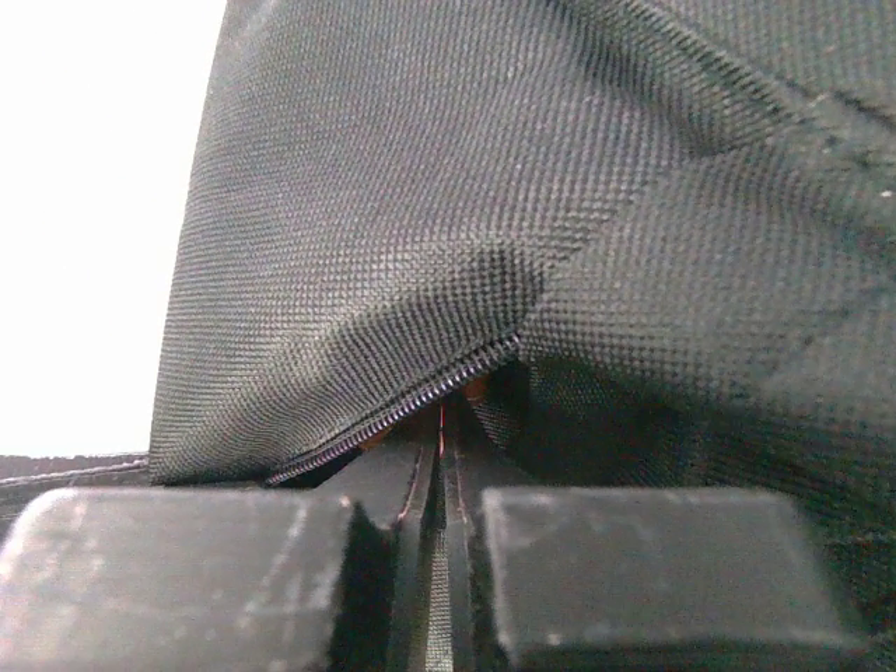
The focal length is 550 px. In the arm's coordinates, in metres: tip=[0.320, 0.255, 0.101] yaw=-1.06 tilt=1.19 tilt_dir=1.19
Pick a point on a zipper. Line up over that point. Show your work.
Zipper: at (483, 360)
Spot straight below the gripper: (439, 401)
Offset right in the picture ≈ 0.063 m
Offset up in the picture ≈ 0.020 m
Picture right, in the arm's axes = (cos(yaw), sin(yaw)) = (cos(-1.06), sin(-1.06)) = (0.489, -0.872)
Picture up, in the arm's axes = (-sin(yaw), cos(yaw)) = (0.872, 0.489)
Move = offset right × picture right + offset up × picture up = 0.063 × (0.489, -0.872) + 0.020 × (0.872, 0.489) = (0.048, -0.045) m
Target = tip + move = (0.320, 0.255) + (0.048, -0.045) = (0.368, 0.210) m
Distance to move = √(0.048² + (-0.045)²) = 0.066 m
Lined up before moving (within 0.02 m)? 0.066 ≥ 0.02, so no
